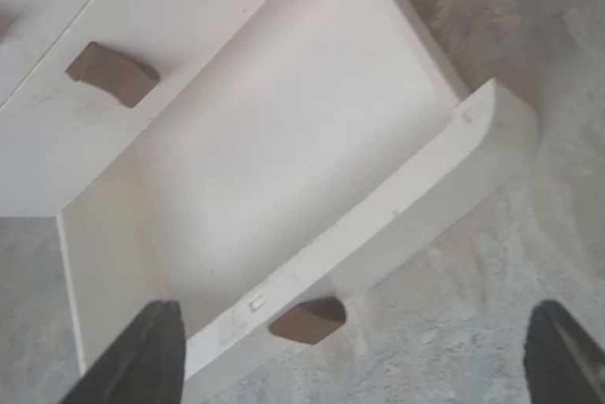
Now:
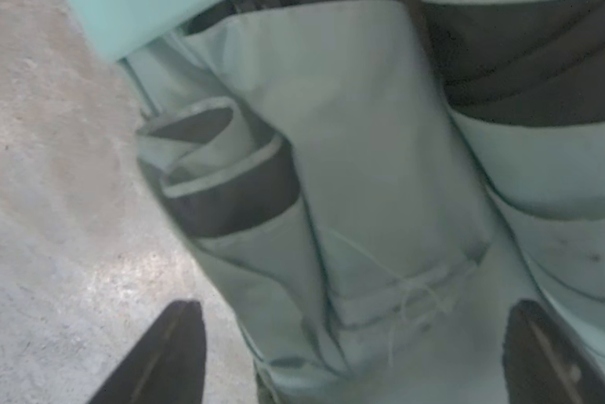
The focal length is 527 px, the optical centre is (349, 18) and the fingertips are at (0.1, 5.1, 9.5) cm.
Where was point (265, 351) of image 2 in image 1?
out of view
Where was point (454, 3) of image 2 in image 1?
out of view
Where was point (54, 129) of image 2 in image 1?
[577, 183]
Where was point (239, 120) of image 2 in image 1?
out of view
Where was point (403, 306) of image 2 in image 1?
out of view
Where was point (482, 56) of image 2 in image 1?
out of view
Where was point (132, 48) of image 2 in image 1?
out of view
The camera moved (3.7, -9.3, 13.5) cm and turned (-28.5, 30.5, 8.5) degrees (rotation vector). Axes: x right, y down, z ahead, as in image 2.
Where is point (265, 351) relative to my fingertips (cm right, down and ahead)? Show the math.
In image 1: out of view, so can't triangulate
Depth ~ 9.6 cm
Right of the camera ~ -1.5 cm
Down from the camera ~ 5.6 cm
Offset = (right, down, depth) - fingertips = (-1.5, 5.6, 9.6) - (0.1, 5.1, 9.5) = (-1.6, 0.5, 0.1) cm
If I closed now, would that point be between the fingertips? yes
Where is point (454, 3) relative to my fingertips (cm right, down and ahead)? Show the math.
In image 1: out of view, so can't triangulate
Depth ~ 9.1 cm
Right of the camera = (x - centre x) * depth / focal length = (454 - 349) * 9.1 / 527 = 1.8 cm
Down from the camera = (y - centre y) * depth / focal length = (3 - 18) * 9.1 / 527 = -0.3 cm
Offset = (right, down, depth) - fingertips = (1.8, -0.3, 9.1) - (0.1, 5.1, 9.5) = (1.7, -5.4, -0.4) cm
If I closed now, would that point be between the fingertips? no
